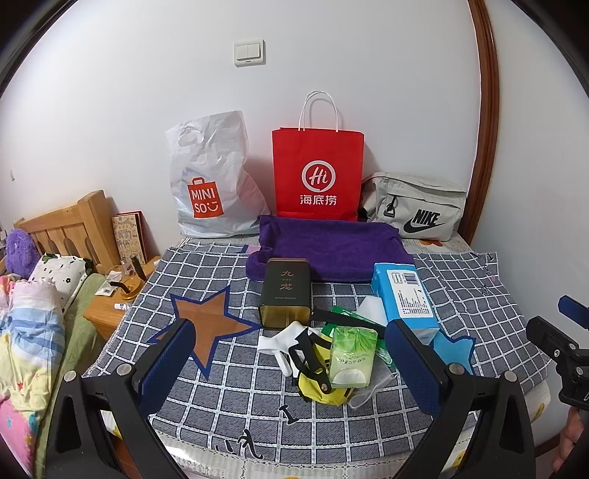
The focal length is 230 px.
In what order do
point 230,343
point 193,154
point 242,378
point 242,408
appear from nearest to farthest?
point 242,408 → point 242,378 → point 230,343 → point 193,154

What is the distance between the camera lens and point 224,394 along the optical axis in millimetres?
267

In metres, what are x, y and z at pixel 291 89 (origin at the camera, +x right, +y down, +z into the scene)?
(0.002, -0.469, 0.514)

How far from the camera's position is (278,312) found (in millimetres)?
339

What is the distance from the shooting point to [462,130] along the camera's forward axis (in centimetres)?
52.0

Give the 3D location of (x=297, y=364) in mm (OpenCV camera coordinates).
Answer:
(9, 146, 281)

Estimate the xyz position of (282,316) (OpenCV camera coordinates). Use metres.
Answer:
(-0.012, 0.094, 0.345)

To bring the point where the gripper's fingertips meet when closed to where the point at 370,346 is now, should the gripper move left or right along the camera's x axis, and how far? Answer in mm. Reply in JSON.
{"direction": "right", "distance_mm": 97}

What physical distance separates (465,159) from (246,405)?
934 millimetres

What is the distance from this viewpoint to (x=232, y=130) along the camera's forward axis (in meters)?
0.430

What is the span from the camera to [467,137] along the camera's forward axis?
1.739 ft

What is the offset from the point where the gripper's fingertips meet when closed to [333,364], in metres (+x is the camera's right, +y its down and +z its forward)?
(0.053, 0.098, 0.122)

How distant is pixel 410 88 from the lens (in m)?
0.475

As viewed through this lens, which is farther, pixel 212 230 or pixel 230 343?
pixel 212 230

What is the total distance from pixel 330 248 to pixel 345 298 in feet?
0.542

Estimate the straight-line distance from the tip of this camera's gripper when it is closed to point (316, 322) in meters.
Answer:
0.261

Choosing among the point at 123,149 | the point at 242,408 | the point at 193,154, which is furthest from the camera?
the point at 123,149

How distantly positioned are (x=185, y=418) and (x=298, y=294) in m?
0.255

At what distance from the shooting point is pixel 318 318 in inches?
11.98

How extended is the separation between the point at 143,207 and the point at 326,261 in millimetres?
724

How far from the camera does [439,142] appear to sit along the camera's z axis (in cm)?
56.1

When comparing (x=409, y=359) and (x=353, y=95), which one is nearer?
(x=409, y=359)

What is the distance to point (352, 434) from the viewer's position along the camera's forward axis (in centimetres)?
21.6

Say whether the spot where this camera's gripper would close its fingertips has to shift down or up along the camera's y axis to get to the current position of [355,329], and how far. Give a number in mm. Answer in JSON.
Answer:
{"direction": "down", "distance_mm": 56}

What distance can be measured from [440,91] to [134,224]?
3.927 feet

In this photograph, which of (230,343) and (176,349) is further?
(230,343)

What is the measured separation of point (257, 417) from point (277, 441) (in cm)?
4.3
